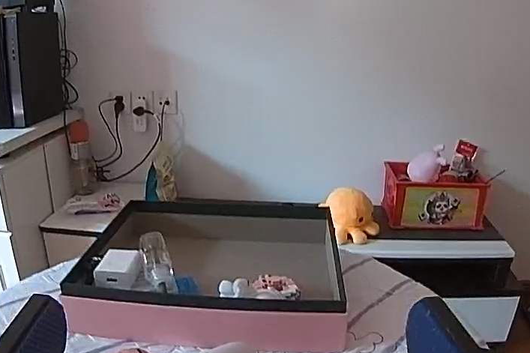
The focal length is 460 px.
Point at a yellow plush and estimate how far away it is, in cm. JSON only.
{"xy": [347, 212], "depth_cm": 131.5}
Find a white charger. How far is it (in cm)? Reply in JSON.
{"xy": [115, 266], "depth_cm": 46.3}
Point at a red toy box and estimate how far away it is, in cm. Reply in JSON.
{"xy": [437, 197], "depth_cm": 134.7}
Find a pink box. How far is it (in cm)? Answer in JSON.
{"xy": [203, 324], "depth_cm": 41.7}
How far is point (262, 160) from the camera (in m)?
1.607
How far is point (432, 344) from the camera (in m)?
0.094
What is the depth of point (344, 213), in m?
1.317
